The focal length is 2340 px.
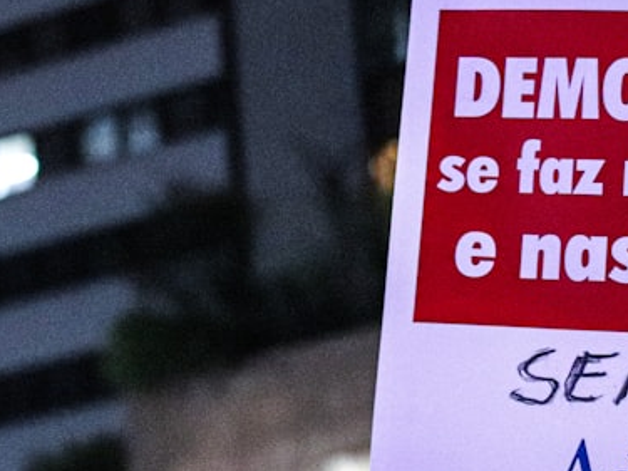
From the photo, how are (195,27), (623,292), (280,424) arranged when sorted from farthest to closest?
(195,27)
(280,424)
(623,292)

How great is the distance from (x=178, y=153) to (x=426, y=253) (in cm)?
4760

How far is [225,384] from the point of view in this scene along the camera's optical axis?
34686 mm

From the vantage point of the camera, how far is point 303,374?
111ft

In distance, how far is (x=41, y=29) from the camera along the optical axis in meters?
54.9

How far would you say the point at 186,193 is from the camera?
132 feet

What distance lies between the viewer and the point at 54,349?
53.4 metres

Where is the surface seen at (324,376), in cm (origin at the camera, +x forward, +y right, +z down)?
(3365, 14, 202)

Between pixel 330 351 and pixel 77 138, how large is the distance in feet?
70.2

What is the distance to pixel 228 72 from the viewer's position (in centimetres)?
5026

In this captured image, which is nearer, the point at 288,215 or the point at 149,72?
the point at 288,215

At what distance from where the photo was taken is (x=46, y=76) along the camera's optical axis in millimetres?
54429

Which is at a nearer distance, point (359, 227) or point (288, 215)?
point (359, 227)

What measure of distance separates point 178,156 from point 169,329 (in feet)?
52.4

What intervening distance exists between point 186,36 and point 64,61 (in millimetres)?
3816

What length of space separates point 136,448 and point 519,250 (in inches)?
1252

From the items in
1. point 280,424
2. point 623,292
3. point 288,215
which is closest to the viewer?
point 623,292

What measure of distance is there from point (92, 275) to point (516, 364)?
49.5 metres

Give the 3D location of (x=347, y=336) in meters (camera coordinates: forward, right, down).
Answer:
(33.90, 0.48, 1.45)

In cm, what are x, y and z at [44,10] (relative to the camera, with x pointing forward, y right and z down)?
(5479, -623, -519)

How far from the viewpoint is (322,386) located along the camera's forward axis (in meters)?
33.6

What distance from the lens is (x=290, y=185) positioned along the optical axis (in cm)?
4349
